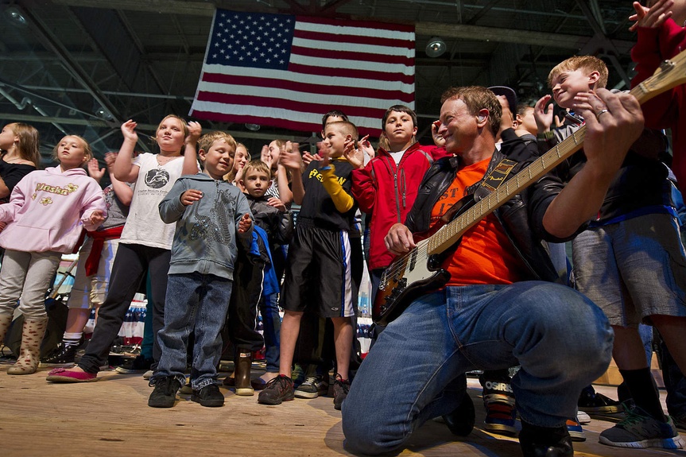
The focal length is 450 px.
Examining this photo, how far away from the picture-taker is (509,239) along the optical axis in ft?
5.38

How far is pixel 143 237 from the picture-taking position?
3080 millimetres

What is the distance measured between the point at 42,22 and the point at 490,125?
9.98 m

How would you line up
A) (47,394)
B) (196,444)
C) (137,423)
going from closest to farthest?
1. (196,444)
2. (137,423)
3. (47,394)

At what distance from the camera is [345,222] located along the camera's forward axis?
313 cm

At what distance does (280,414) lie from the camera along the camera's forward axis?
223 cm

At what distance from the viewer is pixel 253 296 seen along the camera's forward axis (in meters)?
3.23

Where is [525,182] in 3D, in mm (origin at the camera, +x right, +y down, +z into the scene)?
(599, -151, 1462)

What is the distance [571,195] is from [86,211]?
3410mm

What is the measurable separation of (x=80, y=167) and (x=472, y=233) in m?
3.40

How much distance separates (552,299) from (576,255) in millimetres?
968

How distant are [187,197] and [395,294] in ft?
4.41

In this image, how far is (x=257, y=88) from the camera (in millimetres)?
6824

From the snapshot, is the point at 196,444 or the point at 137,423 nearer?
the point at 196,444

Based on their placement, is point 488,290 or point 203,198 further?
point 203,198

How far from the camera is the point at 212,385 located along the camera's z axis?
244cm

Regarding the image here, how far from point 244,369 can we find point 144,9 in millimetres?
7455

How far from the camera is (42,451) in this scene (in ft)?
4.39

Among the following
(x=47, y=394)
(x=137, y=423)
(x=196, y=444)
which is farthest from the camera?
(x=47, y=394)

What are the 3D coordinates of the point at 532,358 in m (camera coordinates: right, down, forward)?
(0.58, 0.39, 1.37)

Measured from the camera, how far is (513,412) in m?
2.05

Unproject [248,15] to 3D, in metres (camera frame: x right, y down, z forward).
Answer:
(-1.52, -3.44, 7.22)
